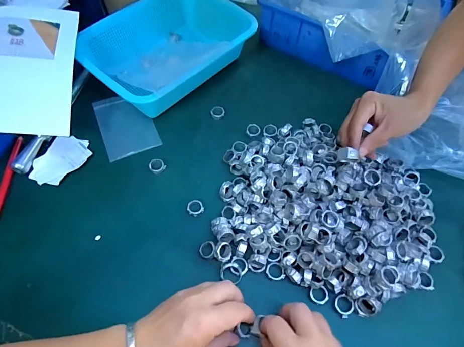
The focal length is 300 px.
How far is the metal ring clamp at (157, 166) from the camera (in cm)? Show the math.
Endpoints: (148, 166), (166, 166)
True size ≈ 2.6 cm
Size in the image = 166 - 148 = 18 px
Distance from the camera = focal length × true size / size in the image = 300 × 2.6 / 18 = 43.3 cm
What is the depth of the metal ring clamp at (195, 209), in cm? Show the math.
Endpoints: (186, 208), (204, 208)
True size ≈ 2.4 cm
Size in the image = 204 - 186 = 18 px
Distance from the camera = focal length × true size / size in the image = 300 × 2.4 / 18 = 40.0 cm
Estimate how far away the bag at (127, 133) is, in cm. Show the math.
Endpoints: (117, 96), (136, 154)
True size ≈ 9.5 cm
Size in the image = √((136 - 117)² + (154 - 96)²) = 61 px
Distance from the camera = focal length × true size / size in the image = 300 × 9.5 / 61 = 46.7 cm
